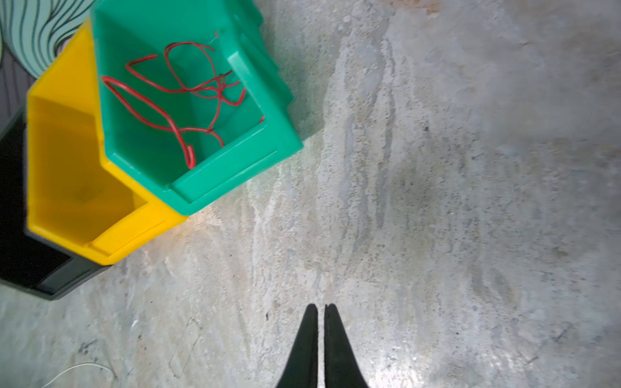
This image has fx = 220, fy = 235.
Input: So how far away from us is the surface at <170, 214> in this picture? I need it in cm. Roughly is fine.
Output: 18
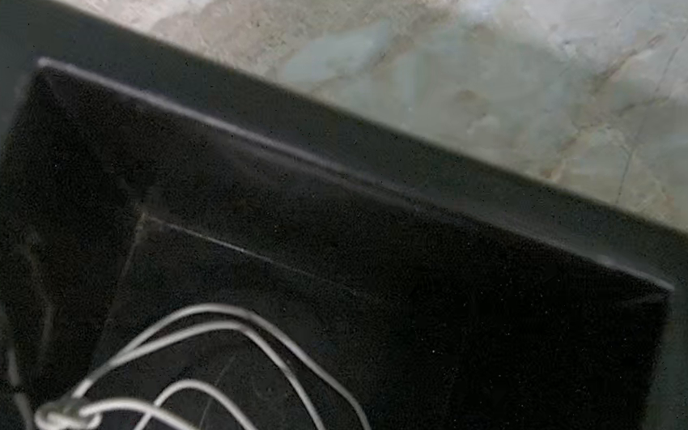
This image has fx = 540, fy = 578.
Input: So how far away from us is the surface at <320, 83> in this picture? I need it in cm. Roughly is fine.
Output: 17
